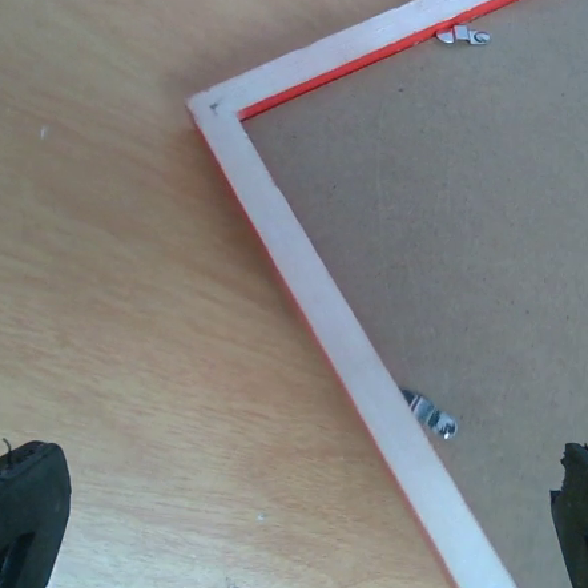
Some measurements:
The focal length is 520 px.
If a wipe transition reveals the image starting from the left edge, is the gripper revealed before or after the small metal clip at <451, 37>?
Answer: before
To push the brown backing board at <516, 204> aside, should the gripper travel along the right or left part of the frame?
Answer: right
